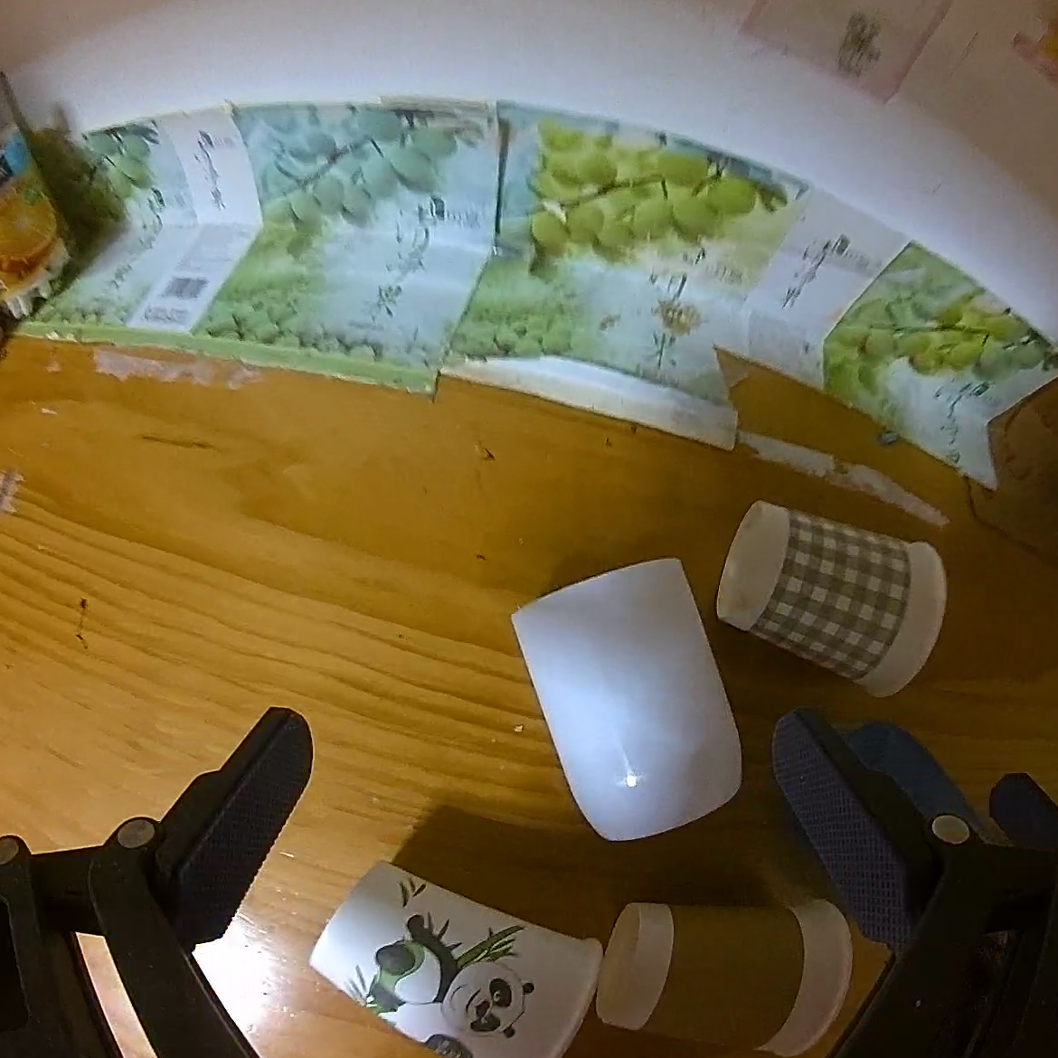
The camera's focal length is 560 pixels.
Is the white cup at column 618, row 656's width bigger than 200 millimetres?

No

What depth would a depth sensor at the camera report for the panda cup at column 493, row 991, in mm? Digits only.

129

Find the distance between the grey gingham paper cup at column 850, row 599 and the camera. Use mm. Digits only.

185

